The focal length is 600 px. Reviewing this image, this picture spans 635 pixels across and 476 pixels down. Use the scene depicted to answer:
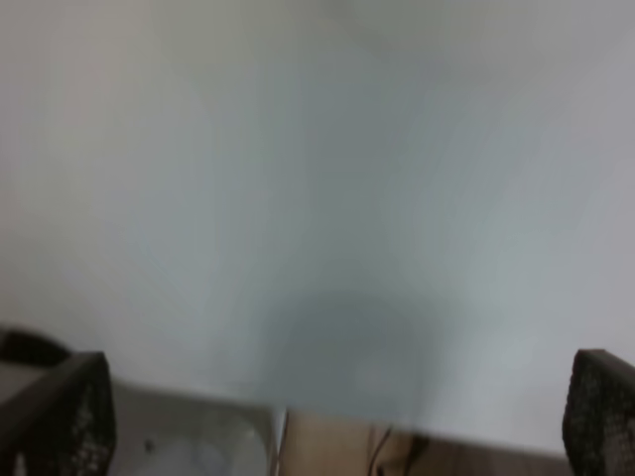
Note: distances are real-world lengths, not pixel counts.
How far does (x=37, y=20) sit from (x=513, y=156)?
23.7cm

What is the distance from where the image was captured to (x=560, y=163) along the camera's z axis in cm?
29.2

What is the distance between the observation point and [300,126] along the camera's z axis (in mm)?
296

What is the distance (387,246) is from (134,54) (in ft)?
0.510

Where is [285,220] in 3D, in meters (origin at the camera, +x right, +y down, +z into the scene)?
(-0.018, -0.009, 0.309)

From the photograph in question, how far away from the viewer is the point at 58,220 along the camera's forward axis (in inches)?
12.50

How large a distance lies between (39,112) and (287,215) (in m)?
0.133

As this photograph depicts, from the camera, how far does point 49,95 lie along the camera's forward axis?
0.301 meters

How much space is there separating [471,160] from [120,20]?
0.592ft

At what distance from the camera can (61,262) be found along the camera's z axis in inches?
12.75

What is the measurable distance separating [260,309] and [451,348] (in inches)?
4.09

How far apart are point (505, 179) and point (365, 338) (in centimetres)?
10.9

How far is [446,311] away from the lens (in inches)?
12.44

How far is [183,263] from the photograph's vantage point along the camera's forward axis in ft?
1.046

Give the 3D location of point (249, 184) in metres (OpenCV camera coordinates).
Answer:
(-0.035, -0.027, 0.305)

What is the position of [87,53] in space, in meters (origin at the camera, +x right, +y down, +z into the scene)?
(-0.112, -0.090, 0.294)

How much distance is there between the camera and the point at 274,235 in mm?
311

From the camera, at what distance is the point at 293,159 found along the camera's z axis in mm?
301
